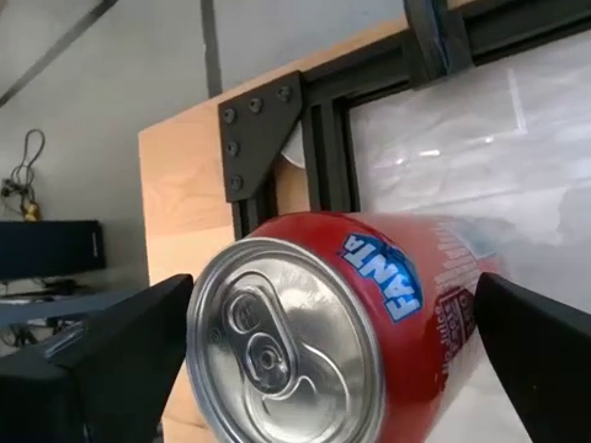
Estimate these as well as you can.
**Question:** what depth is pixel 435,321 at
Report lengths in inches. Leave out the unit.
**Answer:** 3.5

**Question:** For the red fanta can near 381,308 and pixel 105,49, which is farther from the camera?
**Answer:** pixel 105,49

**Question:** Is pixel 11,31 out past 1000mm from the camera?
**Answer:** Yes

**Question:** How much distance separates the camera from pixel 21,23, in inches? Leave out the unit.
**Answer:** 80.6

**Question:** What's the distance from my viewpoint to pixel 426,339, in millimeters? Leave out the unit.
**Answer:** 85

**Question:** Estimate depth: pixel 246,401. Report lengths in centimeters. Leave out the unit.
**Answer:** 9.3

